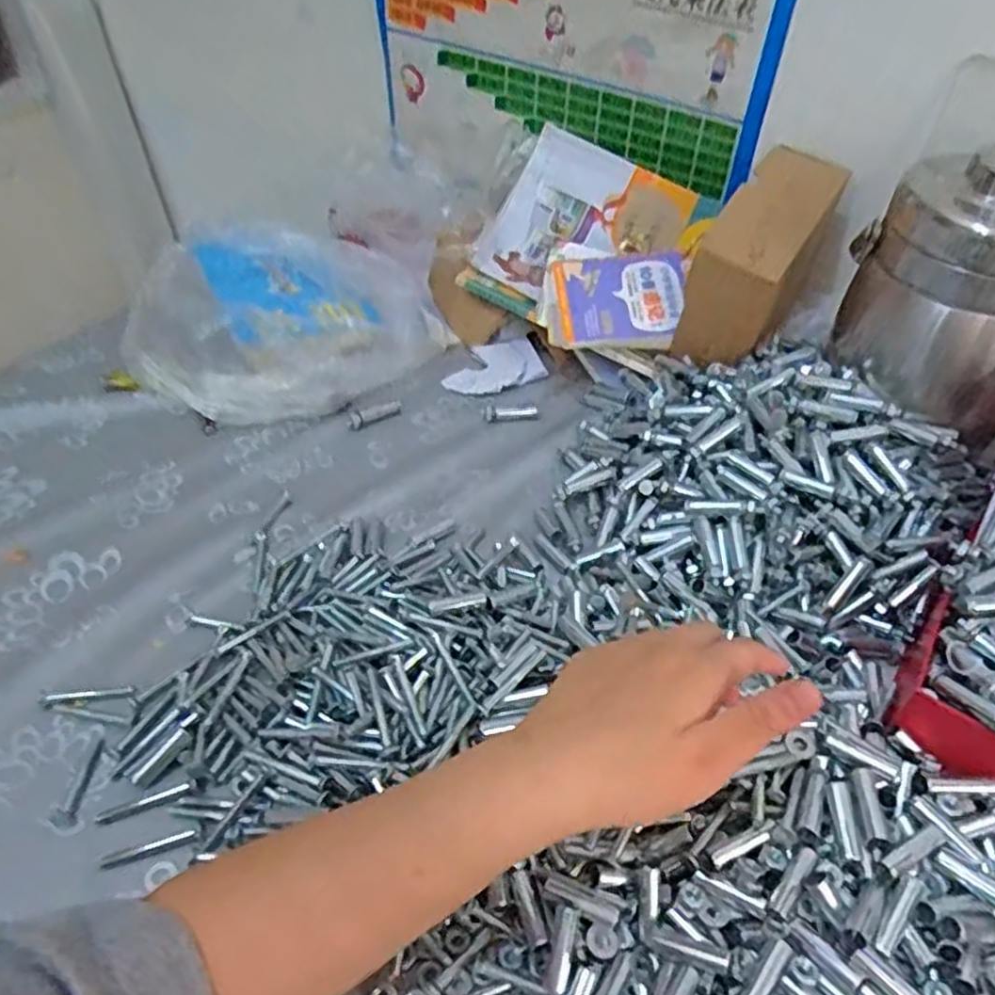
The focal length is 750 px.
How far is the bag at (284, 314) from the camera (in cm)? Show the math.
Opposite edges: (121, 339), (447, 339)
Physical size ≈ 30.8 cm
Apparent size = 447 − 121 = 326 px
Distance = focal length × physical size ÷ apparent size = 750 × 30.8 ÷ 326 = 70.9 cm
